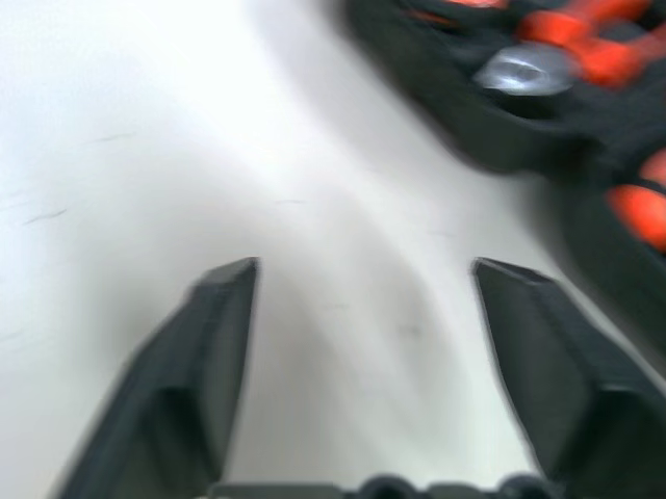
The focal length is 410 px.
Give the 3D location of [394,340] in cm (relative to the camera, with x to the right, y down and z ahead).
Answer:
(1.8, 2.6, 12.0)

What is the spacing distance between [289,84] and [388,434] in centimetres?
13.4

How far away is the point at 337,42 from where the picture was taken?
0.603 feet

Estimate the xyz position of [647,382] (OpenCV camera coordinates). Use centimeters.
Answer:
(4.9, 2.0, 6.4)

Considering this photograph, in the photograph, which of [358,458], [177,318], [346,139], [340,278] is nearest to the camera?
[177,318]

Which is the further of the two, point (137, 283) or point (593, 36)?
point (593, 36)

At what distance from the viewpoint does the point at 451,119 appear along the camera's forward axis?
157 millimetres

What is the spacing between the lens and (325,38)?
0.184 metres

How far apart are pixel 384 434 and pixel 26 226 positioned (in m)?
0.117

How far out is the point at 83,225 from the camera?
4.80 inches

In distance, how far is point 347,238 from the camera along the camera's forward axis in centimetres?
13.6

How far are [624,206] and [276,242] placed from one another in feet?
0.372

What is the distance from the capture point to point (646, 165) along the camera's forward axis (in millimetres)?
143

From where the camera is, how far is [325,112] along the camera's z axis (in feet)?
0.532

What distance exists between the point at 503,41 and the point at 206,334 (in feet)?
0.549

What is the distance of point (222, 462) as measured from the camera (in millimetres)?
74

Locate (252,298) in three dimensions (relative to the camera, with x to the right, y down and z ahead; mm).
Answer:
(-21, 12, 107)

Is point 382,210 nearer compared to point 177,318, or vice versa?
point 177,318

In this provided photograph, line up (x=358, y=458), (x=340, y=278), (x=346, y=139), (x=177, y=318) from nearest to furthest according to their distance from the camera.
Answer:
(x=177, y=318) → (x=358, y=458) → (x=340, y=278) → (x=346, y=139)

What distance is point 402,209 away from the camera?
0.145 metres

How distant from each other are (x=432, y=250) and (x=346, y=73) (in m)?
0.089

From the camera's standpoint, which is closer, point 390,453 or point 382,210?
point 390,453

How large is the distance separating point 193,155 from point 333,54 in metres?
0.081
